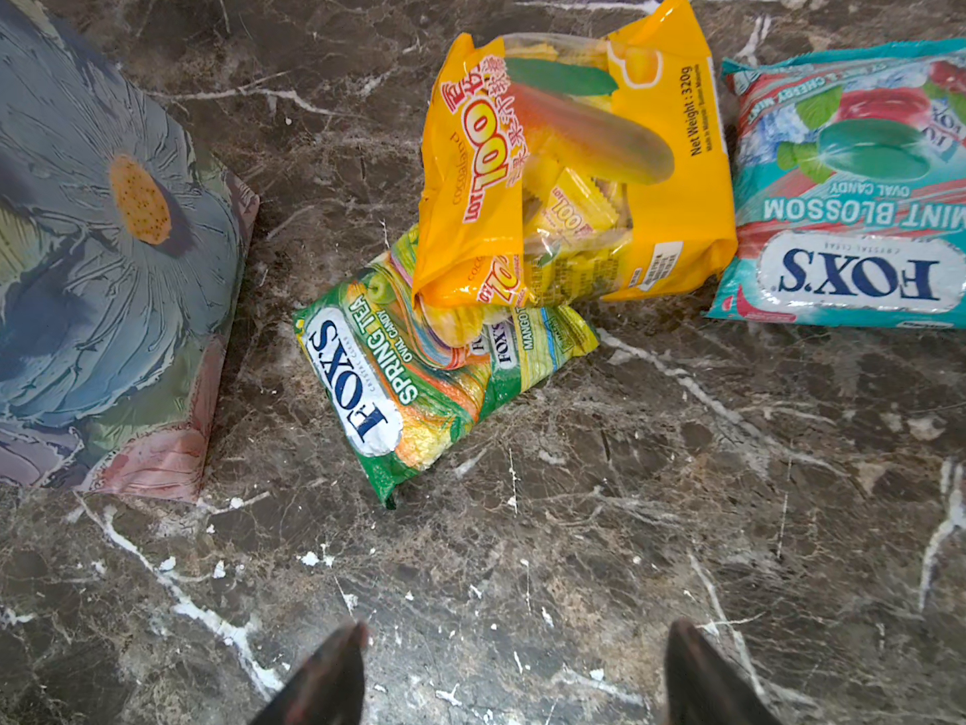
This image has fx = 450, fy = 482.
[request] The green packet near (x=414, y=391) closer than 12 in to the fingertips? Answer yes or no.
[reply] Yes.
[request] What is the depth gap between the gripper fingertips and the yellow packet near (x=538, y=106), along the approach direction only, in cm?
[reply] ~18.5 cm.
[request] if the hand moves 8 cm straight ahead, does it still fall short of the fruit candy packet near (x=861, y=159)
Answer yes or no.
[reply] Yes.
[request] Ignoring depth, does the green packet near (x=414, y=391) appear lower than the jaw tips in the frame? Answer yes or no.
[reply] No.
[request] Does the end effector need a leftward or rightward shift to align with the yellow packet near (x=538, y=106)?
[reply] Right.
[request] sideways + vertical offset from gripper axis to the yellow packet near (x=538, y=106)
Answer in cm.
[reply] Right by 1.5 cm; up by 10.7 cm.
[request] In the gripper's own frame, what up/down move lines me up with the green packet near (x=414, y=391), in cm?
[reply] Down by 2.1 cm.
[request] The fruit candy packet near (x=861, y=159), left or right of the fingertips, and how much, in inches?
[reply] Right by 6.8 in.
